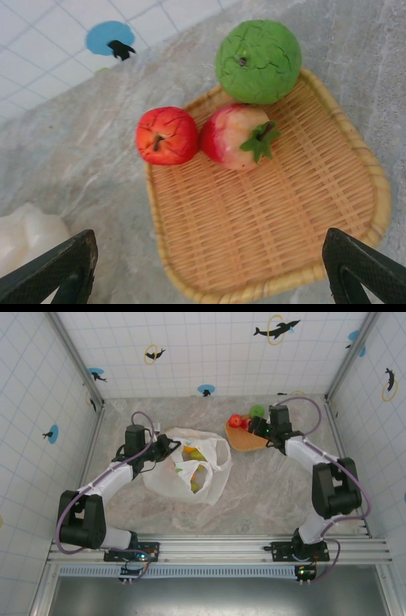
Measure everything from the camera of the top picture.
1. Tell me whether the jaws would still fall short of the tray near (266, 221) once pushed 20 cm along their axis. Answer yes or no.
No
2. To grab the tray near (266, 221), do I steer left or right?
Right
